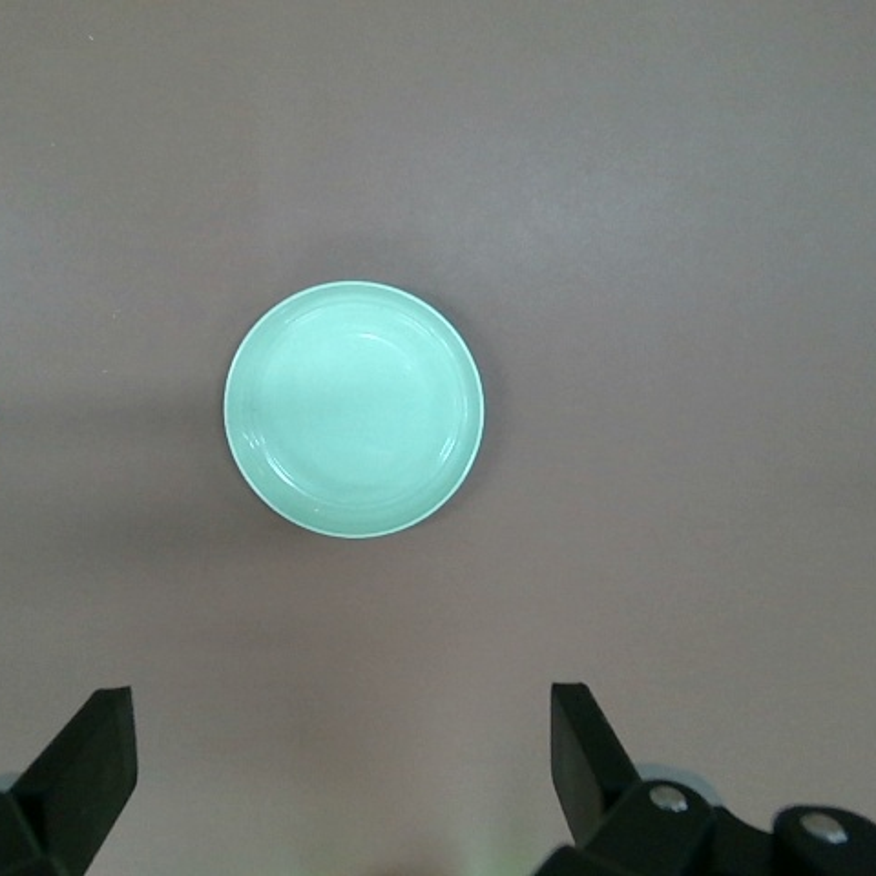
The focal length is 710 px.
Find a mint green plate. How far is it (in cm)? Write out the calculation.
Position in the image: (354, 387)
Opposite edges: (225, 409), (482, 409)
Span in the image = 482 − 225 = 257 px
Actual span ≈ 19.7 cm
Distance from the camera = focal length × actual span ÷ span in the image = 710 × 19.7 ÷ 257 = 54.4 cm
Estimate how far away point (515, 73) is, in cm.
51.0
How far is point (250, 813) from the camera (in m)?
0.641
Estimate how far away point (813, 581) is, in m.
0.583
